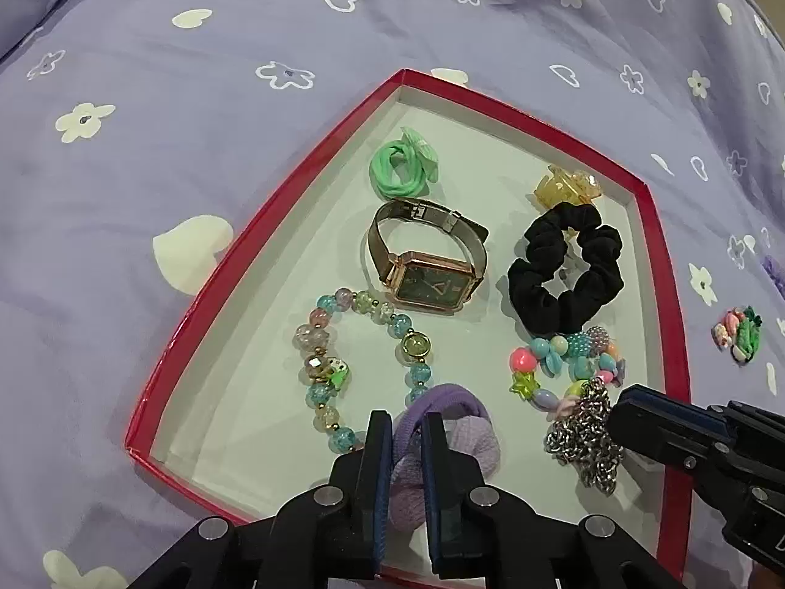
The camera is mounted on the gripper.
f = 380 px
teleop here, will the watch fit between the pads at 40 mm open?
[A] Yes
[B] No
[B] No
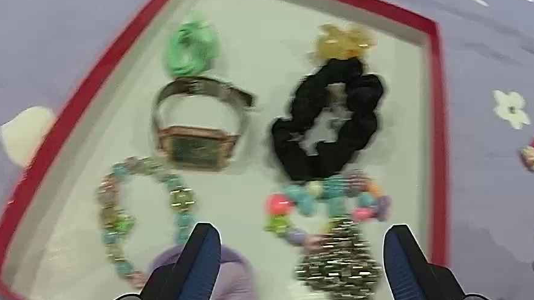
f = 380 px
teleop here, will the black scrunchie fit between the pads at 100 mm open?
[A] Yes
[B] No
[A] Yes
